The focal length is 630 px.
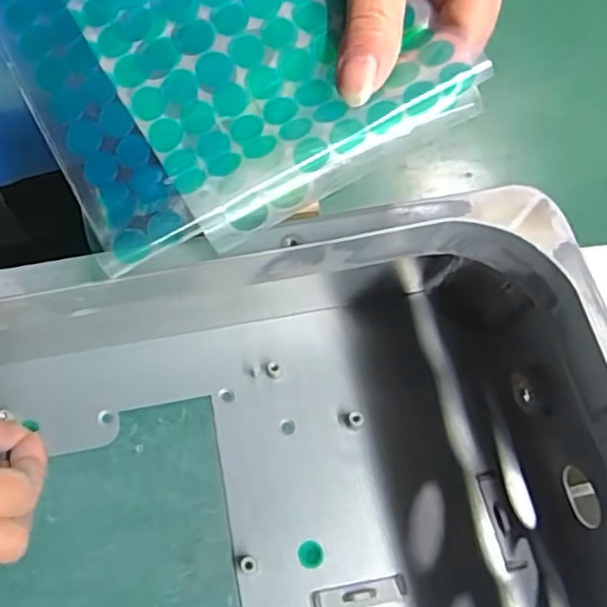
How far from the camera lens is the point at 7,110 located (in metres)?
0.34

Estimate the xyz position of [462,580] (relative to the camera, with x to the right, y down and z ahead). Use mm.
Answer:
(72, 127, 306)

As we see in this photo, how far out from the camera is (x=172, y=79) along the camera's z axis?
214 millimetres

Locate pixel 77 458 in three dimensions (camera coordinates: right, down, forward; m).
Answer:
(-0.114, 0.078, 0.314)

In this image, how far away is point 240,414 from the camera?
0.33 metres

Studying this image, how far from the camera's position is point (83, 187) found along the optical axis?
0.695 ft

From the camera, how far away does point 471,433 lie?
0.33 meters

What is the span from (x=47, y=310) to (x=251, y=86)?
17.5 cm

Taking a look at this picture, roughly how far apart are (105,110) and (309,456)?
7.68 inches

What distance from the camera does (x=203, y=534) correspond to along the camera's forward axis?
1.001 ft

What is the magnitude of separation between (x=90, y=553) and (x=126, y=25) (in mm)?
238

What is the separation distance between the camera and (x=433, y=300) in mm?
356

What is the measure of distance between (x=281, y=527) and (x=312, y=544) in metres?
0.02

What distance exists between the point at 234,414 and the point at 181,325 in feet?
0.18

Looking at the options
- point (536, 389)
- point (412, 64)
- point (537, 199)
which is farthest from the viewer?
point (536, 389)

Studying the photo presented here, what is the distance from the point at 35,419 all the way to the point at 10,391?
20mm

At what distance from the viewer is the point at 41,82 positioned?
8.30 inches

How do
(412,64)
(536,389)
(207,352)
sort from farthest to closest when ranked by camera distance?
(207,352) > (536,389) > (412,64)

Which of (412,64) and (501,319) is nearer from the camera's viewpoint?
(412,64)

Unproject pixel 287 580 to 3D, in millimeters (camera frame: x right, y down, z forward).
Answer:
(-8, 128, 300)

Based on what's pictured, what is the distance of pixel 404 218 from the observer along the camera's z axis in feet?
0.82

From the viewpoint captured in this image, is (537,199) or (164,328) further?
(164,328)

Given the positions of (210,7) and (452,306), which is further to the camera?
(452,306)
